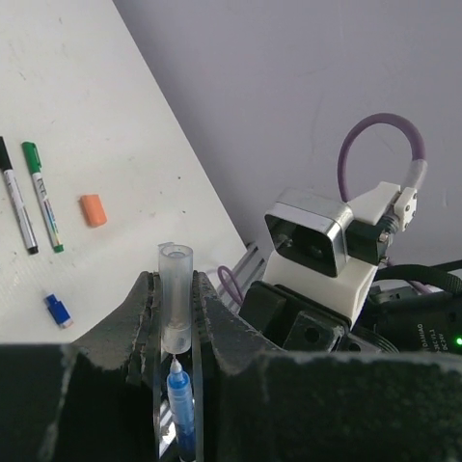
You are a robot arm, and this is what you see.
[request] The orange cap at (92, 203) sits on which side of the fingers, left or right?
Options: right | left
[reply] left
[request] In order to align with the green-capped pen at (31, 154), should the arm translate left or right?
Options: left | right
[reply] left
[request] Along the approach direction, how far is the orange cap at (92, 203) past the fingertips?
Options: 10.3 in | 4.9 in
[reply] 10.3 in
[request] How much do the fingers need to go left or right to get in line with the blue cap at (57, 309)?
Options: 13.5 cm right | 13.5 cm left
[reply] 13.5 cm left
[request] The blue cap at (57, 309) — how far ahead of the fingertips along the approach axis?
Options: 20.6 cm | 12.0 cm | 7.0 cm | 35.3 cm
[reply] 12.0 cm
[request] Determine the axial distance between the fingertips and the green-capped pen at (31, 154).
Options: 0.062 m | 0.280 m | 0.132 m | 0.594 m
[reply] 0.280 m
